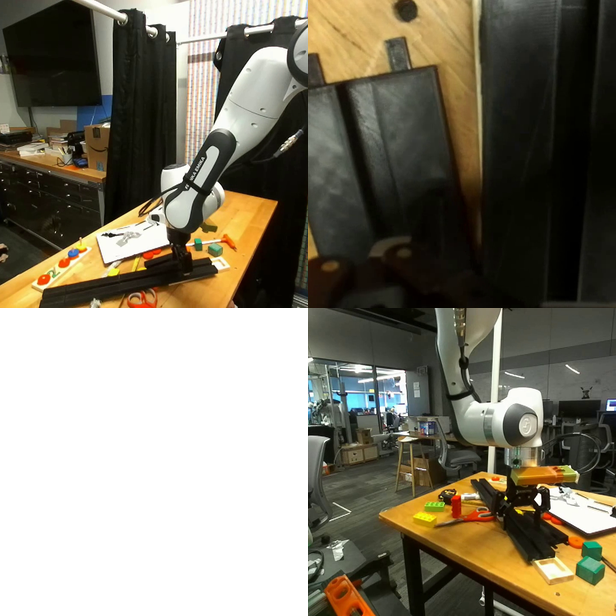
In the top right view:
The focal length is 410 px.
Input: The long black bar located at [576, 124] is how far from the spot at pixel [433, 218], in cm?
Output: 6.0 centimetres
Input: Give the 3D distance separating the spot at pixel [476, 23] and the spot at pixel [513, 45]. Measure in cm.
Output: 2.5 centimetres
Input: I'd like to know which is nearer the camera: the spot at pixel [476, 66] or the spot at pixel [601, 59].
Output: the spot at pixel [601, 59]
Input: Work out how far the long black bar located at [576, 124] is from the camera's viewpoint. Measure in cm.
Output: 14.7 centimetres
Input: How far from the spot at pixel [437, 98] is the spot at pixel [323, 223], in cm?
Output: 6.8 centimetres
